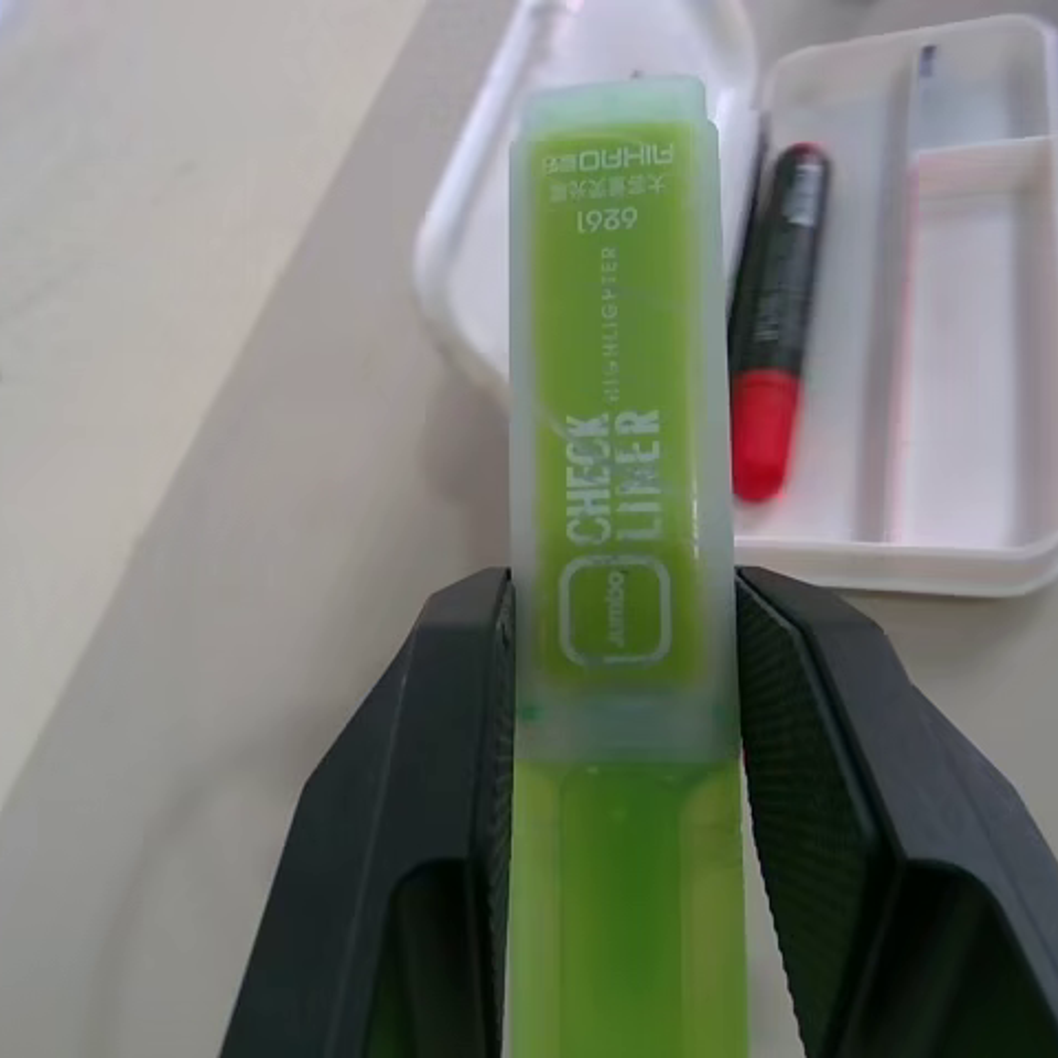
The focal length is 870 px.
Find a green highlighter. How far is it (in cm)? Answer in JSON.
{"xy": [627, 957], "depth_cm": 8.9}
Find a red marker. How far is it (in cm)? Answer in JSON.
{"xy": [774, 298], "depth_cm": 25.9}
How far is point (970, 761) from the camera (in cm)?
6.4
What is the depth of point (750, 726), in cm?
9.0
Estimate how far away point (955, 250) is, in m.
0.27
